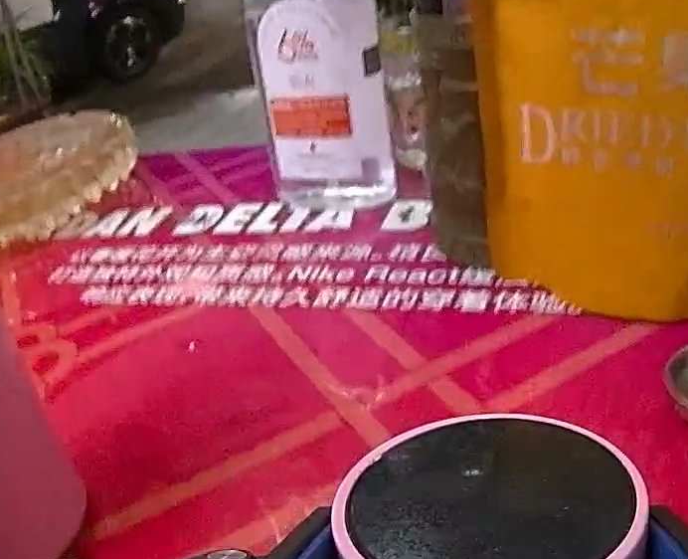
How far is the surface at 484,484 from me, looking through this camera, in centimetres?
~11.8 cm.
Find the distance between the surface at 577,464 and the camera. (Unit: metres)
~0.119 m.
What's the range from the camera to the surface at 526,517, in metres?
~0.109 m.
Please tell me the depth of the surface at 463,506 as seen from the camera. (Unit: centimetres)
~11.4 cm.
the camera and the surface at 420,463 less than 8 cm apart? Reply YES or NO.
NO.
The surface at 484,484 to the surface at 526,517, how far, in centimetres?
~1.1 cm.
